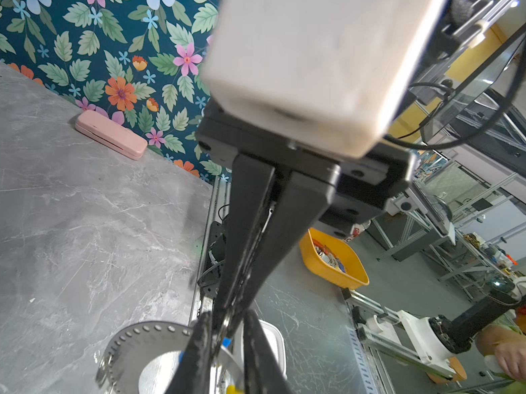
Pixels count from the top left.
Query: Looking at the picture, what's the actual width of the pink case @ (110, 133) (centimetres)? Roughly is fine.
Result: 7 centimetres
